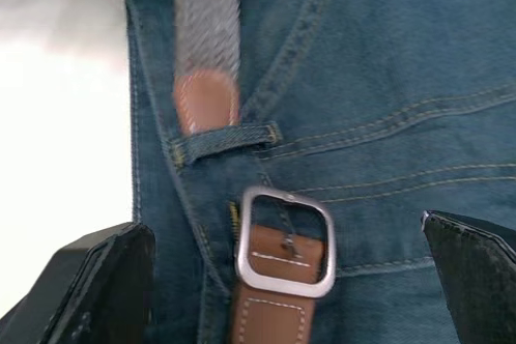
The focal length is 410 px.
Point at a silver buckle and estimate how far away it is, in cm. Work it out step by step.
Pixel: (260, 281)
Edge pixels: (240, 237), (334, 247)
Size in the image = sqrt((334 - 240)**2 + (247 - 237)**2) = 95 px
Physical size ~ 3.3 cm
Depth = focal length * physical size / size in the image = 410 * 3.3 / 95 = 14.2 cm
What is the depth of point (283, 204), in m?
0.149
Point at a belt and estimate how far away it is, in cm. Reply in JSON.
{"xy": [285, 269], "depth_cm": 13.4}
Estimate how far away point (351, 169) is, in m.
0.180
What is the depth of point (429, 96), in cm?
20.1
